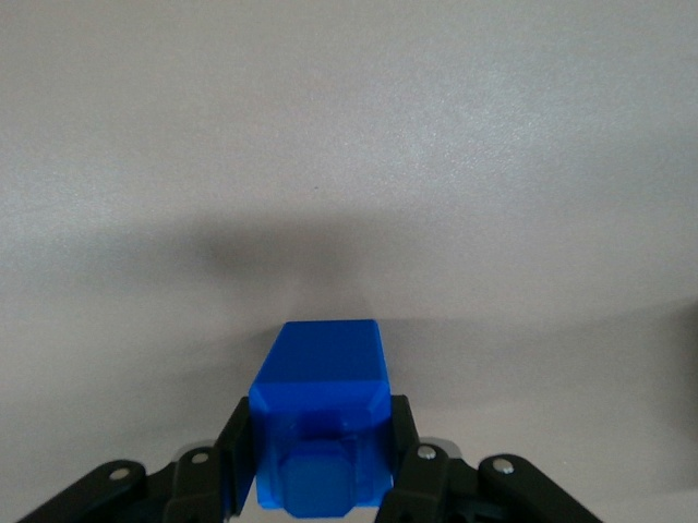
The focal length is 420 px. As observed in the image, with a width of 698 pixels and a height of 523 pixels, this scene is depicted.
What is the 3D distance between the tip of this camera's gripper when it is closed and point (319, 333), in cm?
3.8

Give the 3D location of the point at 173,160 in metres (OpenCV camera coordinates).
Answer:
(-0.081, -0.046, 0.188)

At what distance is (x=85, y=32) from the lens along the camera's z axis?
0.179m

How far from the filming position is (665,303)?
0.661 ft

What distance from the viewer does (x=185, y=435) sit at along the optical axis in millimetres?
211

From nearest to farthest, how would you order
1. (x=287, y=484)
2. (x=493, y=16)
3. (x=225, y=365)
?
(x=287, y=484), (x=493, y=16), (x=225, y=365)

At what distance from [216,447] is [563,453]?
0.183 meters

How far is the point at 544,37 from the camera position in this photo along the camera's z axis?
7.11 inches

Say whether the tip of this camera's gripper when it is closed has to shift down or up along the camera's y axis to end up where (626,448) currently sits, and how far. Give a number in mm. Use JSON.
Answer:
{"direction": "down", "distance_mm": 43}

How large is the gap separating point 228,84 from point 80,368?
0.154 meters

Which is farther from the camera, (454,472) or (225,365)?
(225,365)

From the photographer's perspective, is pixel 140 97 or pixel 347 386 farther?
pixel 140 97

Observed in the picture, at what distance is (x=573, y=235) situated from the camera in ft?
0.642

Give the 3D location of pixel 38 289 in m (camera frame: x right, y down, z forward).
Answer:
(-0.150, 0.013, 0.198)

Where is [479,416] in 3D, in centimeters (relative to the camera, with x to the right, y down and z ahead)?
(6.3, 7.8, 21.1)

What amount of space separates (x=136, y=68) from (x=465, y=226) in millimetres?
162

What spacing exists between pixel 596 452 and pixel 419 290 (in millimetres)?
128

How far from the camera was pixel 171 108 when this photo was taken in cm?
18.4

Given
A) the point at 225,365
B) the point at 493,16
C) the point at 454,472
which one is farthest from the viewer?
the point at 225,365

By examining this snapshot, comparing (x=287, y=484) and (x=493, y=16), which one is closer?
(x=287, y=484)

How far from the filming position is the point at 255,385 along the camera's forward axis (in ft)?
0.462

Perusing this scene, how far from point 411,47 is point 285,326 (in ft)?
0.448

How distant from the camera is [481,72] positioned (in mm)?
183

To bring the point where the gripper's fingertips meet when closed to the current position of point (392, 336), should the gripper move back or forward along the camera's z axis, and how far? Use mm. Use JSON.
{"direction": "forward", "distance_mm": 48}

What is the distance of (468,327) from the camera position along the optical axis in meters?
0.203

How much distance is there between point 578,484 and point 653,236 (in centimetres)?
13.2

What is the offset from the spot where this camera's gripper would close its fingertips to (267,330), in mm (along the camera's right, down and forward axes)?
(-32, -20, 47)
